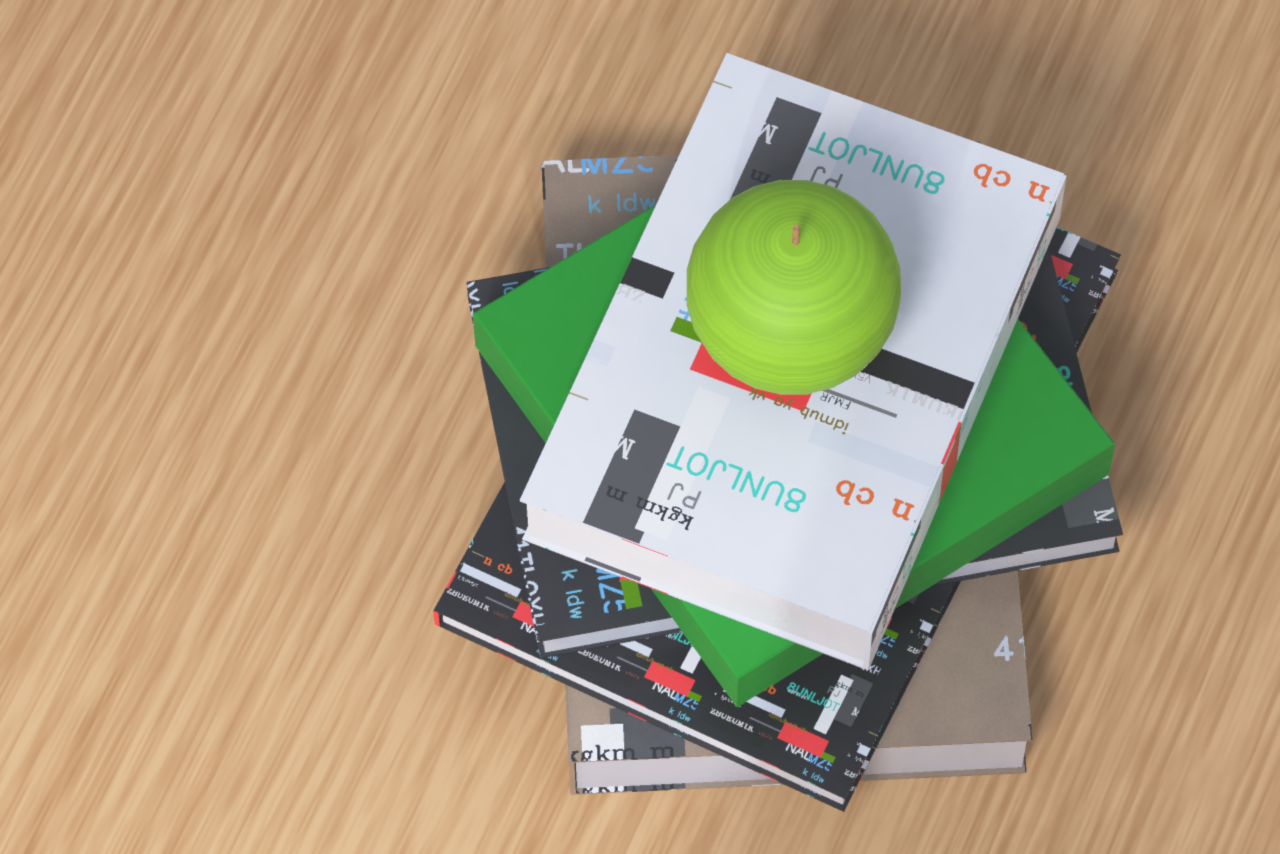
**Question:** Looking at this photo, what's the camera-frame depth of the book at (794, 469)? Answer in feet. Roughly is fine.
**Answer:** 5 feet.

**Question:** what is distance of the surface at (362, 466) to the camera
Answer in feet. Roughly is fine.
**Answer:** 6 feet.

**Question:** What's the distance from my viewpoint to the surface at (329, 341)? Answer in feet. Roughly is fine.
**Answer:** 6 feet.

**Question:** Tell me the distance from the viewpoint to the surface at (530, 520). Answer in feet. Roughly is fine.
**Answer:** 6 feet.

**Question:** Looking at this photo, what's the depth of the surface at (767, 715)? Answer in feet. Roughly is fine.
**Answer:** 6 feet.

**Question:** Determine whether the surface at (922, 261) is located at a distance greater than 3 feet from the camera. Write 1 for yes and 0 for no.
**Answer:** 1

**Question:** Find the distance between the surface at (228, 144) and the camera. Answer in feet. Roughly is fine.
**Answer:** 6 feet.

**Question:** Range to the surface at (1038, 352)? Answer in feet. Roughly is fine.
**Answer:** 6 feet.

